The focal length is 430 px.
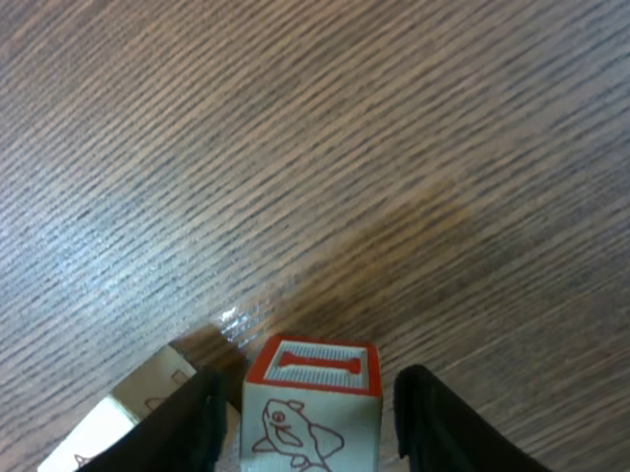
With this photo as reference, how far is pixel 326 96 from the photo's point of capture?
110mm

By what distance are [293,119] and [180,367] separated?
74mm

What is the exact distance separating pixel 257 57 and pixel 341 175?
0.124 feet

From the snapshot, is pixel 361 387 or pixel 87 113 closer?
pixel 361 387

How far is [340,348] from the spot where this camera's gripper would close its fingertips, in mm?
15

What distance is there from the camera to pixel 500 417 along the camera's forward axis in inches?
4.51

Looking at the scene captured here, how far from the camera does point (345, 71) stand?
0.358 feet

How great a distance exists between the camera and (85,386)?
128mm

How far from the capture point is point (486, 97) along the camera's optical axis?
4.16 inches

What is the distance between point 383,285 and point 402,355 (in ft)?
0.07

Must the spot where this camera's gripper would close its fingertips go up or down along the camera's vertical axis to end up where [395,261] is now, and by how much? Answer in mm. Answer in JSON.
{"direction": "up", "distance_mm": 27}

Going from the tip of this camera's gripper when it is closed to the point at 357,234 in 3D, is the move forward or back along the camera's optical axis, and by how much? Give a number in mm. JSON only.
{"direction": "forward", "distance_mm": 18}

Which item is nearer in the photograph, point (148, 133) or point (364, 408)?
point (364, 408)

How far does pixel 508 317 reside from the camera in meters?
0.11

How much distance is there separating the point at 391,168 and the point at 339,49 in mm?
33

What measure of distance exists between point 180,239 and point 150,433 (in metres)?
0.06

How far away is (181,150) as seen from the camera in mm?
117

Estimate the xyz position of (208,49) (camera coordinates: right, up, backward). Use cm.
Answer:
(-2.8, 5.0, -11.3)

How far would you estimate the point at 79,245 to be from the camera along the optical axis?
0.12 m

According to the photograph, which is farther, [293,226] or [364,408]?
[293,226]

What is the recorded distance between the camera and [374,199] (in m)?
0.11

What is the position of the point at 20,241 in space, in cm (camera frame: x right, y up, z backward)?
(-8.7, -0.2, -12.6)

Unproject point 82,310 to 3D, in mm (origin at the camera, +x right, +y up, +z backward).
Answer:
(-69, -22, -126)

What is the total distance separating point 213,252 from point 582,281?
9.8 cm

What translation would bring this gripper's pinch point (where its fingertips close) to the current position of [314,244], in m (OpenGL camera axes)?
(0.000, 0.032, -0.020)
